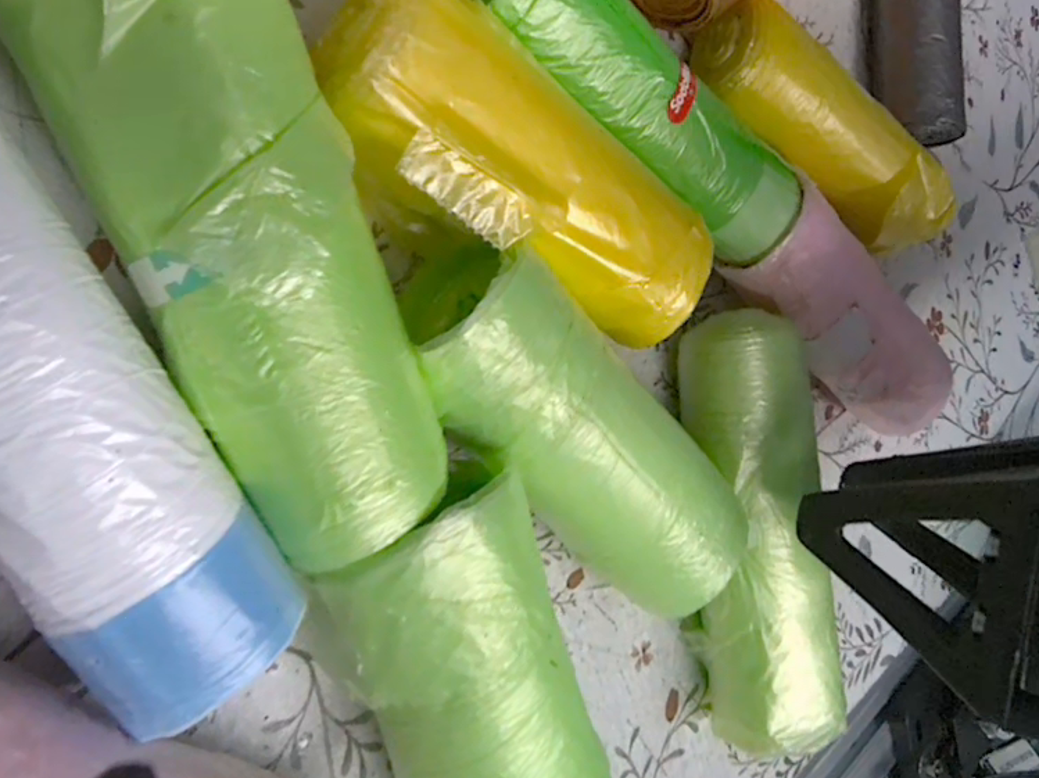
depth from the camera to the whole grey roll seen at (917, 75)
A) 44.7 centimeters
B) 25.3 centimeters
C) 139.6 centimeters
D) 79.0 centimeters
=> A) 44.7 centimeters
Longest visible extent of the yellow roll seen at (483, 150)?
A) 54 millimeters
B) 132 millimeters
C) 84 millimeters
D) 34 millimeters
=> B) 132 millimeters
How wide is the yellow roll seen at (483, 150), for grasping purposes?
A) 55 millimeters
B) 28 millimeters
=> A) 55 millimeters
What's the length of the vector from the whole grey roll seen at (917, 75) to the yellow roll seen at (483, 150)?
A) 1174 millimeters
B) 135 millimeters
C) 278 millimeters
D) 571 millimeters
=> C) 278 millimeters
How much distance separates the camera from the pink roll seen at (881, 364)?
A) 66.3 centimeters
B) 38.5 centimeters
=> B) 38.5 centimeters
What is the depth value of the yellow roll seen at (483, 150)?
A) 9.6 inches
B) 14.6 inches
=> A) 9.6 inches
